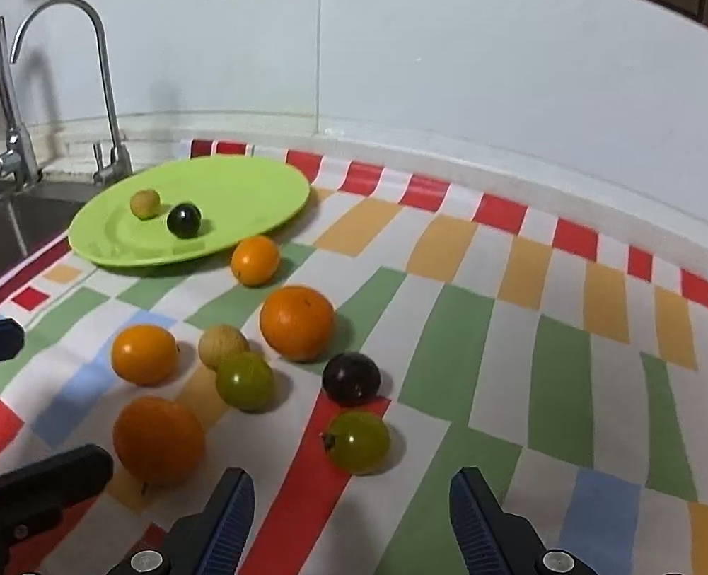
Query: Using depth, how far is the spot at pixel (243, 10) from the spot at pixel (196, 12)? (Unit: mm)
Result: 68
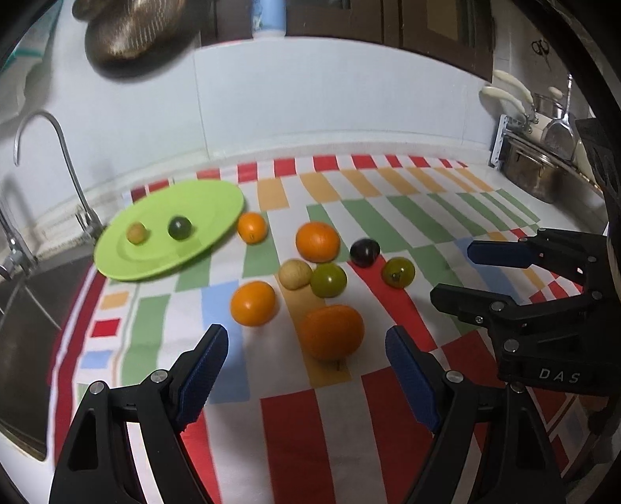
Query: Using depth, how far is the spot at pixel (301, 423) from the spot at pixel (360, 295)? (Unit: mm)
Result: 113
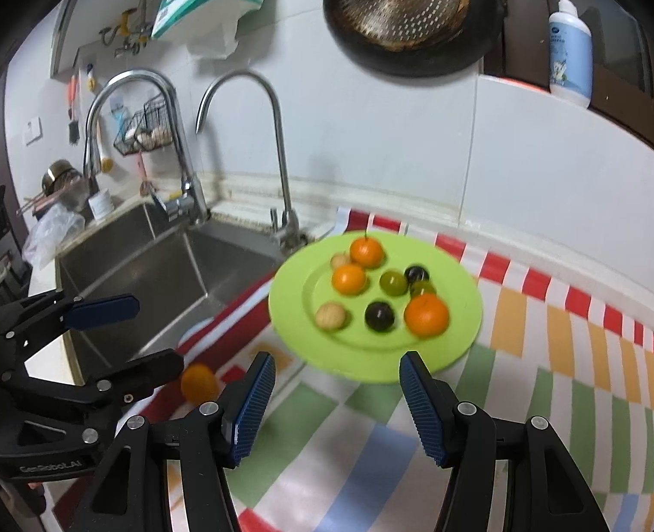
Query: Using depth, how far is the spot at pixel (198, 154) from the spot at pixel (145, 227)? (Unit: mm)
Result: 391
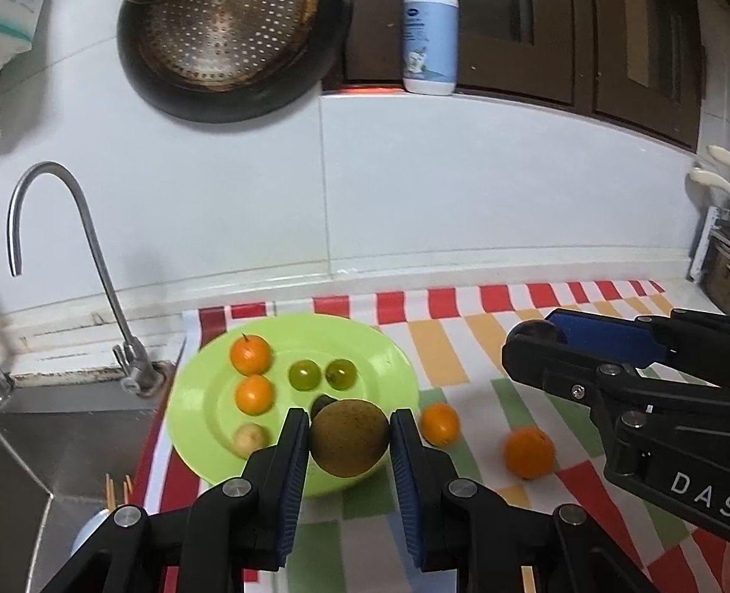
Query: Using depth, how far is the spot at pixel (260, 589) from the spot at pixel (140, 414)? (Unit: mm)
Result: 232
